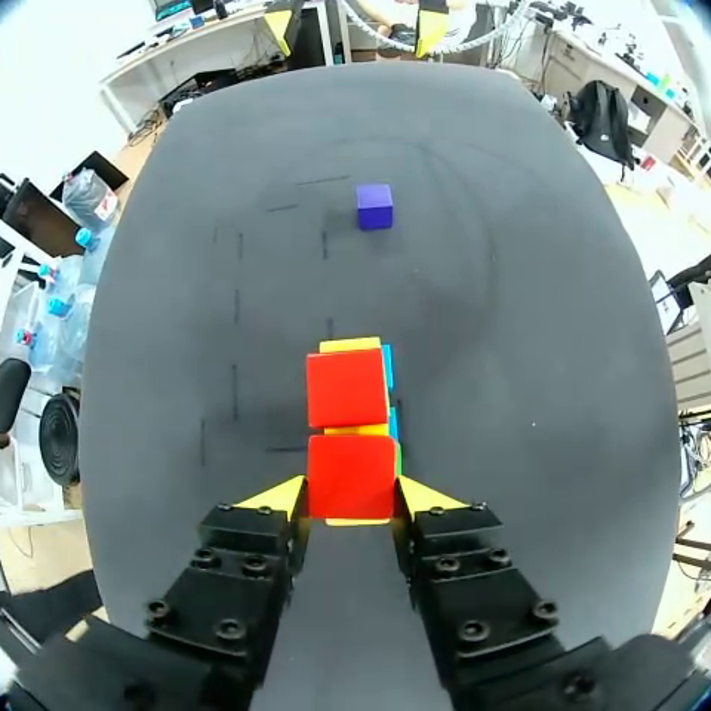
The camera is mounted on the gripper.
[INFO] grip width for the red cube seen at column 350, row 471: 0.031 metres.
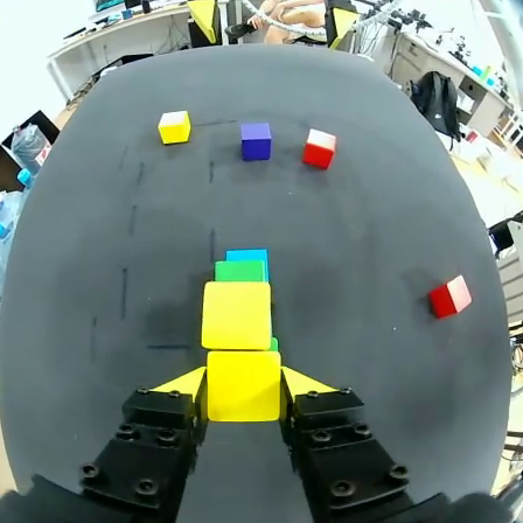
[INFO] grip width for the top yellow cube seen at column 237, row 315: 0.030 metres.
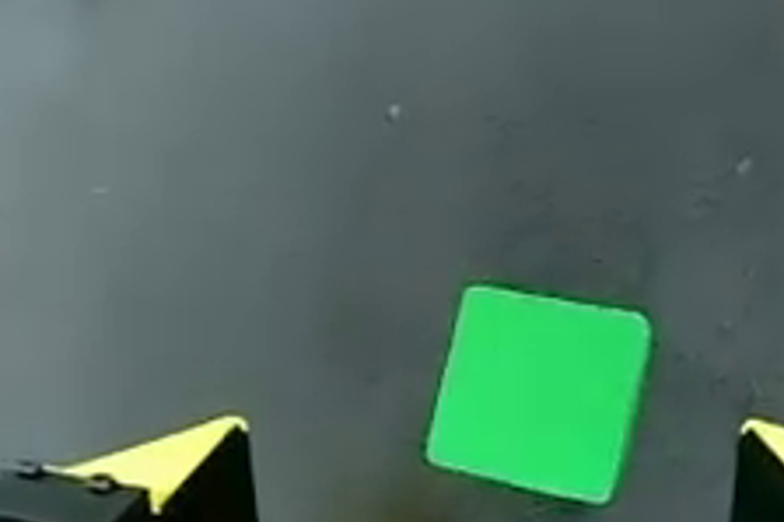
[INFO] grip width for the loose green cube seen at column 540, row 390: 0.031 metres.
